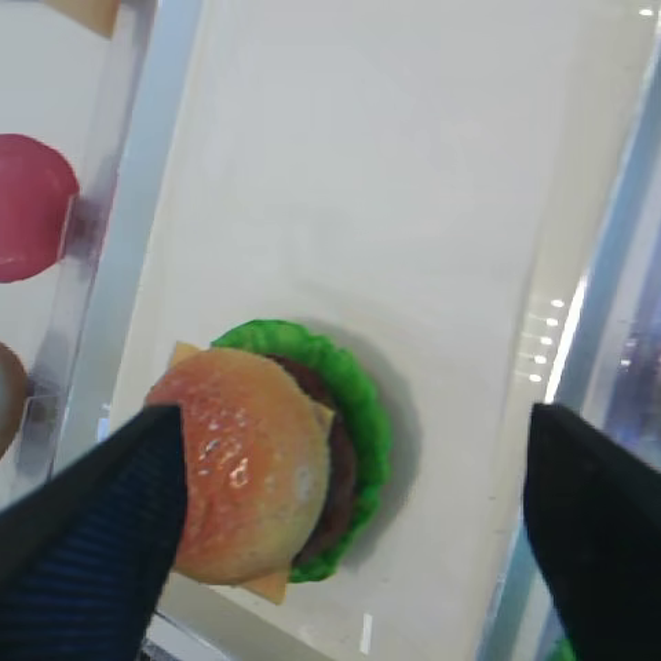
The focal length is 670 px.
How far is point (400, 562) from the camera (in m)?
0.31
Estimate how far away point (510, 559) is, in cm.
27.1
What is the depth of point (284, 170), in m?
0.34
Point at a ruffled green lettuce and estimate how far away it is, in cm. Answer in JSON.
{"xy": [265, 336], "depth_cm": 31.6}
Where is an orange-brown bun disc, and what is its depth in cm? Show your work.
Location: (256, 446)
Edges: (225, 349), (264, 573)
Size in the image = √((264 - 225)² + (573 - 349)²) = 227 px
True size ≈ 8.8 cm
Depth = focal length × true size / size in the image = 670 × 8.8 / 227 = 26.0 cm
